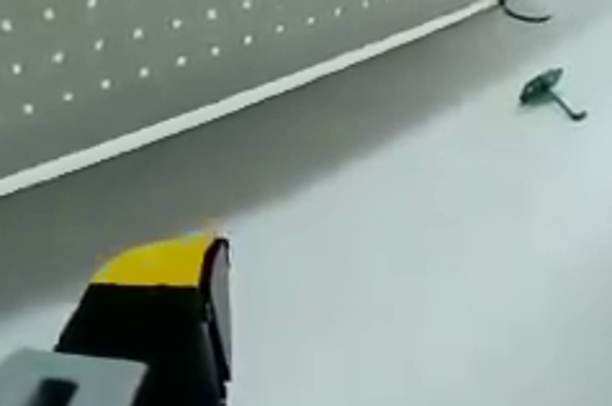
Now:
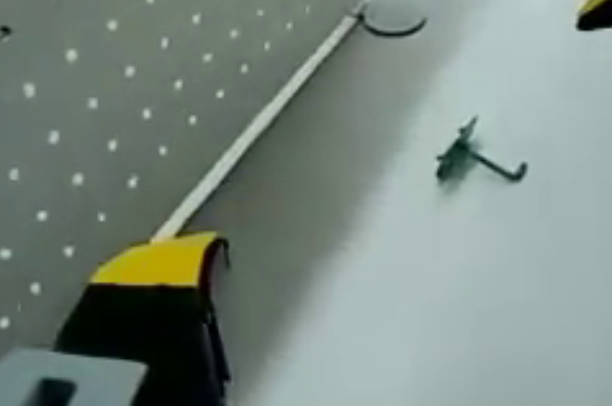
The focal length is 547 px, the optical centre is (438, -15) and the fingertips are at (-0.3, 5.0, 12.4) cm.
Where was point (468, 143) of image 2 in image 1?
[551, 86]
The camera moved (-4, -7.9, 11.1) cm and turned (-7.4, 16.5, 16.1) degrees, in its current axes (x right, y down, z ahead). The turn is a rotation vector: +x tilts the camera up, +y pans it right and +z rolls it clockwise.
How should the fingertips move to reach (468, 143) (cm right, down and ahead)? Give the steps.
In image 1: (551, 86)
Lens distortion: small
Corrected for the turn = (551, 86) rotated by (7.4, -16.5, -16.1) degrees = (406, 1)
Shift in y = 1 - 143 = -142 px
Pixels from centre = 1 - (-15) = 16 px
Depth = (focal length × move down - pixels from centre × move ahead) / shift = (547 × (-7.9) - 16 × 11.1) / (-142) = (-4321.3 - 177.6) / (-142) = -4498.9 / (-142) = 31.7 cm
Right of the camera ≈ 1.8 cm
Down from the camera ≈ 9.4 cm
From the fingertips = (right, down, depth) - fingertips = (1.8, 9.4, 31.7) - (-0.3, 5.0, 12.4) = (2.1, 4.4, 19.3) cm
Between the fingers? no
